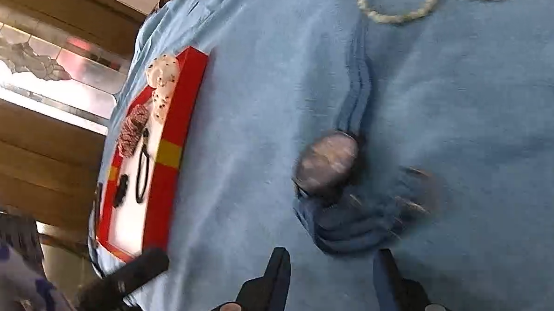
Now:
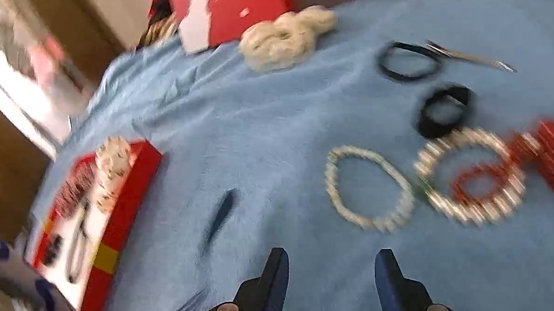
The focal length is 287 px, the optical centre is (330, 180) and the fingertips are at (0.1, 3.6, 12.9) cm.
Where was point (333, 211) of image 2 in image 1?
[370, 19]
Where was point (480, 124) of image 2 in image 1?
out of view
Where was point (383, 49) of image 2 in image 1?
out of view
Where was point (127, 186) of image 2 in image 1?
[179, 88]
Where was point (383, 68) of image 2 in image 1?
out of view
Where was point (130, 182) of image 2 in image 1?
[182, 84]
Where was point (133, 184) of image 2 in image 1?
[185, 86]
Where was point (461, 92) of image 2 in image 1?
out of view
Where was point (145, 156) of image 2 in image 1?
[192, 57]
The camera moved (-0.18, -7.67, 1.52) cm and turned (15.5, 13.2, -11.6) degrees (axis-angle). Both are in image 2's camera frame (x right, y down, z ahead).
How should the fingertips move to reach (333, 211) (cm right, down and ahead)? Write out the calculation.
Match in image 1: (370, 19)
Lens distortion: too large to triangulate
Estimated depth ≈ 18.6 cm
Right of the camera = (x − centre x) × depth ÷ focal length = (333 − 330) × 18.6 ÷ 287 = 0.2 cm
Down from the camera = (y − centre y) × depth ÷ focal length = (211 − 180) × 18.6 ÷ 287 = 2.0 cm
From the fingertips = (right, down, depth) − fingertips = (0.2, 2.0, 18.6) − (0.1, 3.6, 12.9) = (0.1, -1.6, 5.7) cm
Between the fingers? no
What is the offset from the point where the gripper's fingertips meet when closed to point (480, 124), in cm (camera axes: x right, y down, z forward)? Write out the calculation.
Match in image 1: out of view, so can't triangulate
Estimated depth ≈ 18.4 cm
Right of the camera ≈ 10.8 cm
Down from the camera ≈ -4.0 cm
From the fingertips = (right, down, depth) − fingertips = (10.8, -4.0, 18.4) − (0.1, 3.6, 12.9) = (10.7, -7.6, 5.5) cm
Between the fingers? no
